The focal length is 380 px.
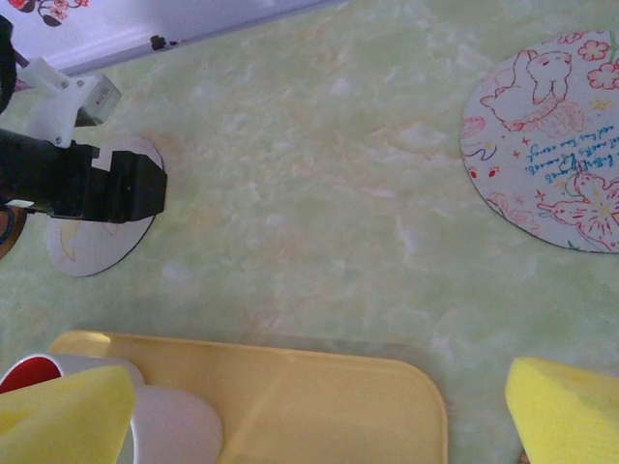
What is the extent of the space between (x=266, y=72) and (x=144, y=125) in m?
0.172

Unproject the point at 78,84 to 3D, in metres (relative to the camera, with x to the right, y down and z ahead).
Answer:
(-0.204, -0.129, 0.325)

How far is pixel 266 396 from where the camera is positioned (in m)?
0.288

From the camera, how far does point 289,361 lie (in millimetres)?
291

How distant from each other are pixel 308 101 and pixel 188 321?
24.2 cm

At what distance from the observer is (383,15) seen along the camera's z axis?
1.261 ft

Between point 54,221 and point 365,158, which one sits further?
point 54,221

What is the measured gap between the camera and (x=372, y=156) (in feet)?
1.083

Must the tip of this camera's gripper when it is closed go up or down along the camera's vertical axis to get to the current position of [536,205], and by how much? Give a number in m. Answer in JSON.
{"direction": "up", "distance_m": 0.056}

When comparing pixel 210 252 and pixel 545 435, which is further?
pixel 210 252

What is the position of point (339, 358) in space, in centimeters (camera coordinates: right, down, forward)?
(2.0, 9.1, 27.2)

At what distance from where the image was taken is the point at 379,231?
0.303 m

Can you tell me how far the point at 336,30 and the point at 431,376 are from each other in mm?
352

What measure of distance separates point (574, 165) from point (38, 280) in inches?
21.65

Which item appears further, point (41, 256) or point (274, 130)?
point (41, 256)

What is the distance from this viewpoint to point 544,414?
0.079 meters

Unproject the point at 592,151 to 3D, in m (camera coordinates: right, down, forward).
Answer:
(0.199, -0.058, 0.264)

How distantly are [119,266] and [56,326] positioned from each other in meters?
0.097

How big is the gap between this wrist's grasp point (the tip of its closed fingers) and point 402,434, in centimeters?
18.9

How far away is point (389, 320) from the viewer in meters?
0.277

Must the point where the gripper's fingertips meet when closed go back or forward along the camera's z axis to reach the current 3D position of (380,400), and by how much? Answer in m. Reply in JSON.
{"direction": "forward", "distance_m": 0.165}

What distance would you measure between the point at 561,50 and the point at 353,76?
17.5cm

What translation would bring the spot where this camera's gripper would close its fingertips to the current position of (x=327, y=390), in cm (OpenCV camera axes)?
(0.9, 7.8, 18.0)

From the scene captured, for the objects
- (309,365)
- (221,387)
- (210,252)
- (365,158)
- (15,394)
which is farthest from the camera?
(210,252)

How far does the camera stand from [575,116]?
277 mm

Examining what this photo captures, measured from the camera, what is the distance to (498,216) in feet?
0.898

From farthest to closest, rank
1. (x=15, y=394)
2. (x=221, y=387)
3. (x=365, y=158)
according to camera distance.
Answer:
(x=365, y=158) > (x=221, y=387) > (x=15, y=394)
